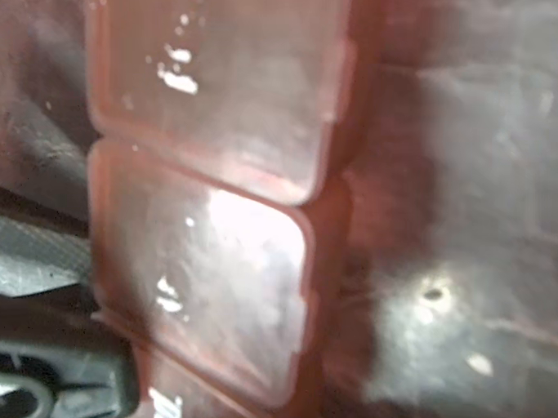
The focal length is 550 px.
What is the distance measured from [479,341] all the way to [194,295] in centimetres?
4.1

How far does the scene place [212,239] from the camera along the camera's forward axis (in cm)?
7.7

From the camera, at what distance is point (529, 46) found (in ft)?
0.224

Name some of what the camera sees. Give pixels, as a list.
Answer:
- pill organizer (218, 71)

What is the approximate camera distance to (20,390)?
9.1 centimetres

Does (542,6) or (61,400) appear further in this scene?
(61,400)

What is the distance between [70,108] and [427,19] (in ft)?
0.258

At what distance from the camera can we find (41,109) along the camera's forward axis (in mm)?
123

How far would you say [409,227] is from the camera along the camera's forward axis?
0.083 meters

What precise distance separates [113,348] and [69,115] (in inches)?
2.20

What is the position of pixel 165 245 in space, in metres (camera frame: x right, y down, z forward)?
(-0.017, 0.005, 0.082)

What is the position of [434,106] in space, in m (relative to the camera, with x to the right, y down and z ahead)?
(0.020, -0.013, 0.076)

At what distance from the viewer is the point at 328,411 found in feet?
0.334

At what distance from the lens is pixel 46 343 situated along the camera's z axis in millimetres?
81

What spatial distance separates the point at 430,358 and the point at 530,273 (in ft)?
0.066

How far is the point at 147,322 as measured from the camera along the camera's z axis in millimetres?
89
